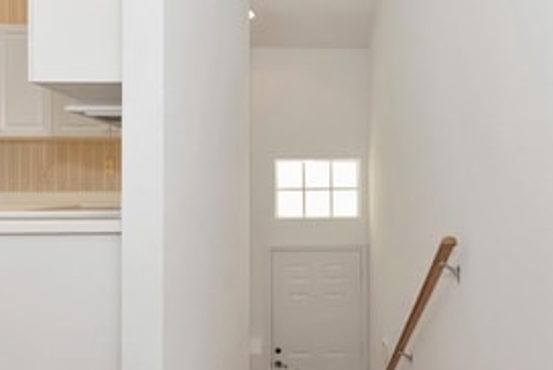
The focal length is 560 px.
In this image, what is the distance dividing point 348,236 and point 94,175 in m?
2.38

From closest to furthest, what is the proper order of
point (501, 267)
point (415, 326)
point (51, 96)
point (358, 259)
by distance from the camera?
point (501, 267) < point (415, 326) < point (51, 96) < point (358, 259)

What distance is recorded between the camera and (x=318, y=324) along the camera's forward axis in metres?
5.43

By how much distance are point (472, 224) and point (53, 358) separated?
147cm

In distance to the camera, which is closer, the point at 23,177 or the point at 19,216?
the point at 19,216

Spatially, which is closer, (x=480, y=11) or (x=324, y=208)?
(x=480, y=11)

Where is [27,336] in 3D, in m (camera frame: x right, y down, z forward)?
(-0.75, 0.46, 1.82)

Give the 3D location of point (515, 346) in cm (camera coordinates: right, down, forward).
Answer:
(70, 47, 158)

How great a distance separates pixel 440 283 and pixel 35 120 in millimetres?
3191

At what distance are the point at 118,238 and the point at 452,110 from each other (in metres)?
1.40

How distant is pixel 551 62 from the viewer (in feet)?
4.31

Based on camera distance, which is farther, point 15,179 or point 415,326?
point 15,179

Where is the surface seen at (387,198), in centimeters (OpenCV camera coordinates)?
(86, 9, 416)

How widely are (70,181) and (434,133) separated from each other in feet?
10.0

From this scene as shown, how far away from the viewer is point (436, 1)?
2.50m

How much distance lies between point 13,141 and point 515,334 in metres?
4.07

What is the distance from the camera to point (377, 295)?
15.7ft

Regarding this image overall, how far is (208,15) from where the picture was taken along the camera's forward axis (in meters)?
2.55

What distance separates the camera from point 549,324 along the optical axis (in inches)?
53.0

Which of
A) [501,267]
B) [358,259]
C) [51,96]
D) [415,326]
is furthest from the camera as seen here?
[358,259]

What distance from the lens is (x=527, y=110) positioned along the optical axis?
148cm

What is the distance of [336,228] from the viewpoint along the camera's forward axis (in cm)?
542

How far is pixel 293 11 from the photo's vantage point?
476cm
